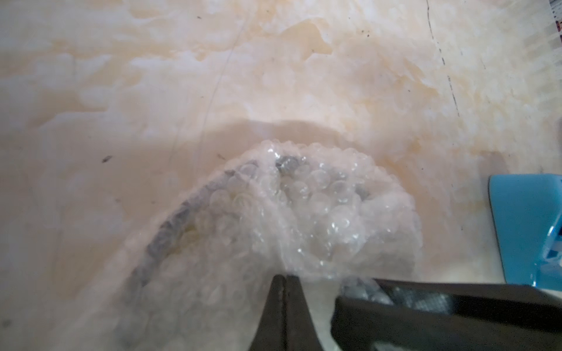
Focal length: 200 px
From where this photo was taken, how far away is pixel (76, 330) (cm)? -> Approximately 7.6 cm.
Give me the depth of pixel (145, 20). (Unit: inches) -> Looks like 4.2 in.
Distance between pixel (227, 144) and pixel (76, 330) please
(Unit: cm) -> My estimate is 9.4 cm.
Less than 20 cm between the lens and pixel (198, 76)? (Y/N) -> Y
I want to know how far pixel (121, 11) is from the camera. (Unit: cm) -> 10.2 cm, roughly.
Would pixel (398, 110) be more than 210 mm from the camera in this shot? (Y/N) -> N
